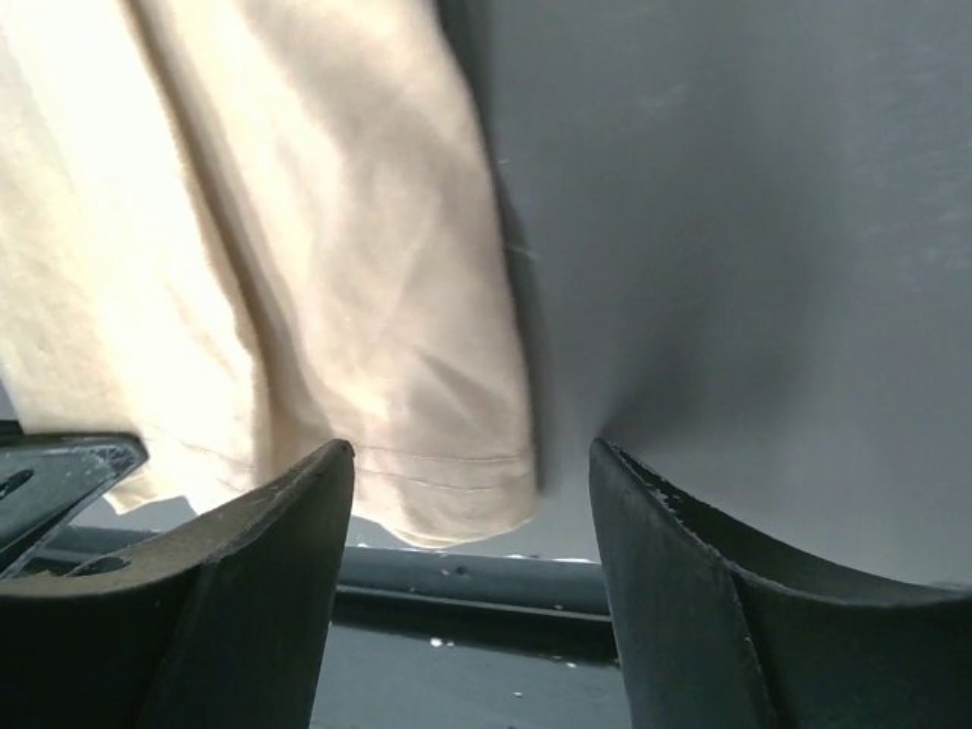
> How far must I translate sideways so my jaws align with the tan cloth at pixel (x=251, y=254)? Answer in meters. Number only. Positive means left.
0.061
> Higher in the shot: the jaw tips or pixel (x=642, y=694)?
the jaw tips
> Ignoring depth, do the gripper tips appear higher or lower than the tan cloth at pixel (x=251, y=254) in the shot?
lower
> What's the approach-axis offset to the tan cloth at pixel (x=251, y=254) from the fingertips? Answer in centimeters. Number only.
5.0
